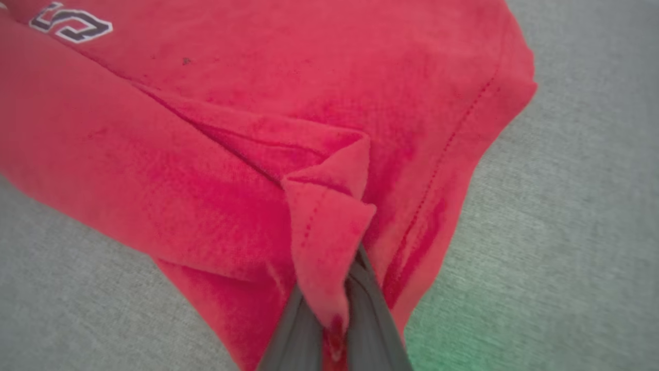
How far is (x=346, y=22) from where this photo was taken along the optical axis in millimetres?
135

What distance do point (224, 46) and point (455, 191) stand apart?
0.454 feet

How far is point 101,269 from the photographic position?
109 mm

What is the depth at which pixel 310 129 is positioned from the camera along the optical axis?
0.375 feet

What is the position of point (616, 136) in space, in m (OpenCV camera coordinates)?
(0.147, -0.024, 0.124)

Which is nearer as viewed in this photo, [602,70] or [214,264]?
[214,264]

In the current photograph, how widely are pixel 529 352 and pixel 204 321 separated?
127 mm

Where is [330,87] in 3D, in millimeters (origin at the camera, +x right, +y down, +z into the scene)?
(0, -46, 122)

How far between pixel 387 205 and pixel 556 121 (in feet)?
0.340

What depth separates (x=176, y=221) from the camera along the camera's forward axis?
10.8cm

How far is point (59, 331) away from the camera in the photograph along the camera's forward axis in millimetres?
104

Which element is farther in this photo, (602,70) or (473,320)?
(602,70)

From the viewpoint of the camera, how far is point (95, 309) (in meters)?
0.105

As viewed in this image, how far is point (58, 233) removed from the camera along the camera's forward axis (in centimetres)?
11.4

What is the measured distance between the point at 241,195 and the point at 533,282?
125 mm

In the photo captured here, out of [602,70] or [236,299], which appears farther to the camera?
[602,70]

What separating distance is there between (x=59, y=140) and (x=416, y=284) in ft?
0.602

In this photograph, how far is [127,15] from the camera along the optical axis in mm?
148

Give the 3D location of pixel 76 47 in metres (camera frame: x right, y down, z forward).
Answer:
(-0.147, -0.079, 0.139)

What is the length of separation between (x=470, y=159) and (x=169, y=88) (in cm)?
15.2

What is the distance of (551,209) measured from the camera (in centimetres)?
11.0
